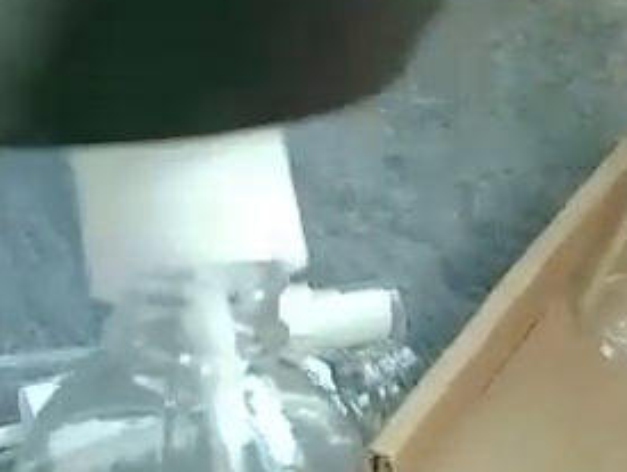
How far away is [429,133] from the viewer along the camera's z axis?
1.155ft

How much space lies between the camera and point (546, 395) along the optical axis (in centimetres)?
28.0

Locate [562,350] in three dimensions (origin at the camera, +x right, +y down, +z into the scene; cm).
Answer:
(6.9, 3.2, 29.2)

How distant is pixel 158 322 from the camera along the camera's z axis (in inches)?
4.24

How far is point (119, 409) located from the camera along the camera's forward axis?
10.8cm

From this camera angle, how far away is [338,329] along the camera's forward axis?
0.883 feet

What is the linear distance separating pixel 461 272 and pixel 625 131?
0.096 m

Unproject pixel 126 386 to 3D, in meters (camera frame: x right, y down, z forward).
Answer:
(-0.020, 0.016, 0.108)

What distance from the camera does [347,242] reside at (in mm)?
311

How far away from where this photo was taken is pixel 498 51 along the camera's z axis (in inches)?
15.33

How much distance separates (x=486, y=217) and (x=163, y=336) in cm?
23.1

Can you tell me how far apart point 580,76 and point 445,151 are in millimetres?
71

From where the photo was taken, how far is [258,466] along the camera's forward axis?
106 millimetres

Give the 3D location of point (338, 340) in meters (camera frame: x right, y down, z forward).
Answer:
(0.007, 0.027, 0.270)

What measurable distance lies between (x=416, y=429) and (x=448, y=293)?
0.289 feet

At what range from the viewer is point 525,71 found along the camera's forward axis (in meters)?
0.383
